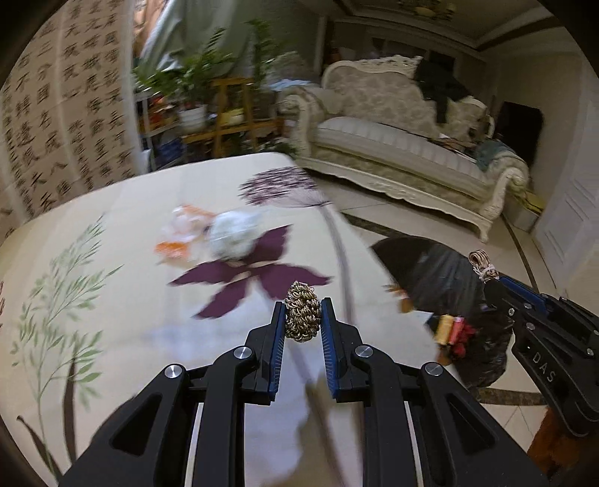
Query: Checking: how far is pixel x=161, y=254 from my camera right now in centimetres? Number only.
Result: 20.1
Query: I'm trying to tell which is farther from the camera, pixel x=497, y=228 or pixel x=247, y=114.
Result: pixel x=497, y=228
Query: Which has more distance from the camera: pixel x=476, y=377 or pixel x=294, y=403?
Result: pixel x=476, y=377
